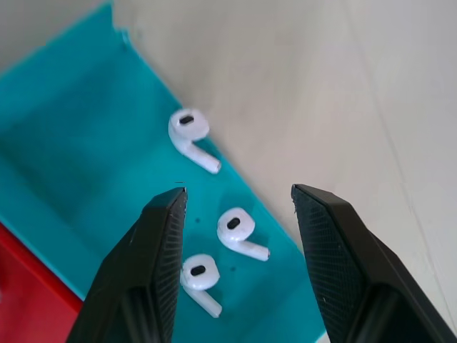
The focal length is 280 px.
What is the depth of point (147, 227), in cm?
7.1
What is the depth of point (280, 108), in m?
0.184
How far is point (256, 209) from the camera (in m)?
0.177
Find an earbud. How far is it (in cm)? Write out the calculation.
Position in the image: (235, 224)
Opposite edges: (227, 211), (250, 256)
Apparent span = √((250 − 227)² + (256 − 211)²) = 51 px
Real span ≈ 3.0 cm
Distance = focal length × real span / apparent span = 280 × 3.0 / 51 = 16.5 cm
